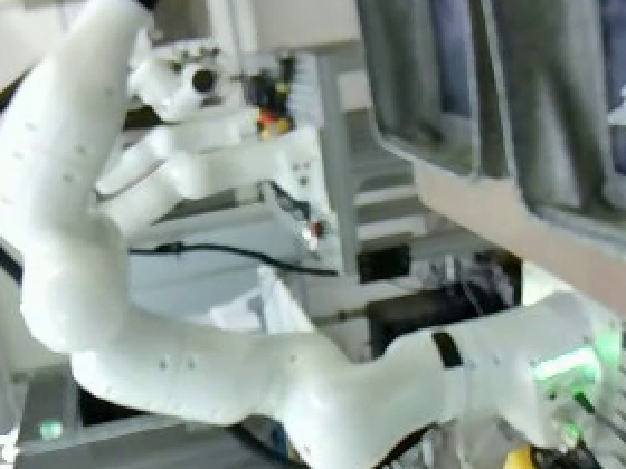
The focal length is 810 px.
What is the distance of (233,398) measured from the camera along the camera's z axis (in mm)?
893

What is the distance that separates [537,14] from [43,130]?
17.28 inches

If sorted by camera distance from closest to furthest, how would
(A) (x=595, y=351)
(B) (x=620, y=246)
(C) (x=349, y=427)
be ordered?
(B) (x=620, y=246) < (C) (x=349, y=427) < (A) (x=595, y=351)

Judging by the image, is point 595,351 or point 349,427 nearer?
point 349,427

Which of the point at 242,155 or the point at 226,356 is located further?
the point at 242,155

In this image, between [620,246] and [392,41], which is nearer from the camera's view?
[620,246]

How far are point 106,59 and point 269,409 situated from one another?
0.434 m

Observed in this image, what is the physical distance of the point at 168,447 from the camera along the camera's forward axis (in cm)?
540.2

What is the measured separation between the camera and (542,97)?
62.9 cm

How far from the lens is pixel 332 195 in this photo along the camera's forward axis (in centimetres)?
209.6

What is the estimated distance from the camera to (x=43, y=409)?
19.234 feet

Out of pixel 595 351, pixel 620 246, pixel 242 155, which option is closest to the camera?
pixel 620 246

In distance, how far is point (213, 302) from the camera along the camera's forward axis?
10.545 ft

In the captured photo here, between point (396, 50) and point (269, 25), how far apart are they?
455.1 cm

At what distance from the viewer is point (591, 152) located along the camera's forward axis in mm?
629

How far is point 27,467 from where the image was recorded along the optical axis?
515.1cm

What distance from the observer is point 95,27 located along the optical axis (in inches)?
29.10

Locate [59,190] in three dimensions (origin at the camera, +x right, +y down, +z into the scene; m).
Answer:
(-0.230, -0.043, 0.727)

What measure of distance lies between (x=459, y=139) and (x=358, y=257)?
4.523 ft

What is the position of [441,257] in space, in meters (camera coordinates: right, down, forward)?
(0.375, 0.064, 2.374)

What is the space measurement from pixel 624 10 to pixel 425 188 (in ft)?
1.759

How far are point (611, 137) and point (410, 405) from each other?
0.420 m

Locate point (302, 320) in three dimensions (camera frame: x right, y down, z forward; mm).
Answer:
(-30, 268, 2564)
